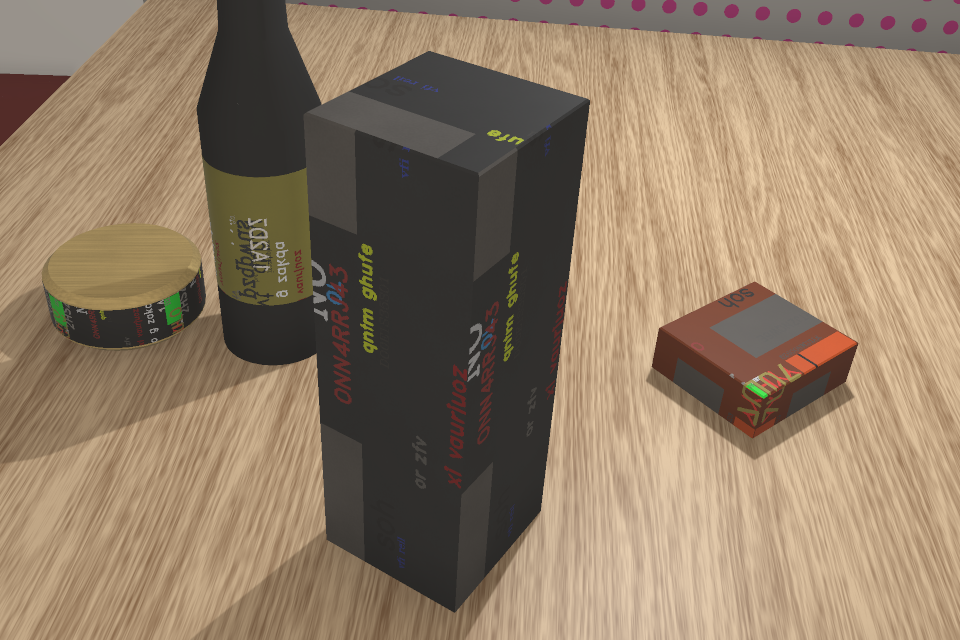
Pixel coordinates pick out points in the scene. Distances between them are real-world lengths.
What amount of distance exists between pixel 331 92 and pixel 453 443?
1.766ft

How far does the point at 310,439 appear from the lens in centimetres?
51.7

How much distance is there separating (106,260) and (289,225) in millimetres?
128

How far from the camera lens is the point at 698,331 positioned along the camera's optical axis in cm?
55.9

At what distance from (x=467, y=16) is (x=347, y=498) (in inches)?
26.95

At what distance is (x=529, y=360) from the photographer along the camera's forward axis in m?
0.40

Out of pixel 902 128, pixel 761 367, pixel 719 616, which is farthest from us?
pixel 902 128

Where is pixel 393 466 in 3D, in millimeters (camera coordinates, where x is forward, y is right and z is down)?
(409, -34, 58)

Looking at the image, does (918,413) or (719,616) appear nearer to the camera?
(719,616)

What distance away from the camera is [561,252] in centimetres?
39.2

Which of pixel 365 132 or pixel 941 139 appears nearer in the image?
pixel 365 132

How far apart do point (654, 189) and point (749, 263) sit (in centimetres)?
10.6

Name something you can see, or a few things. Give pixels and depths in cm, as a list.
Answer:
- box (753, 357): 54.3 cm

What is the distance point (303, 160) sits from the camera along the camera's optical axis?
502 millimetres

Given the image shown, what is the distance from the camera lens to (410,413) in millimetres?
387

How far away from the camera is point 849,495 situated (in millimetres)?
504

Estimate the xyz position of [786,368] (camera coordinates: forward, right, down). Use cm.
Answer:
(53.7, 15.9, 2.5)

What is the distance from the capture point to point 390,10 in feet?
3.33
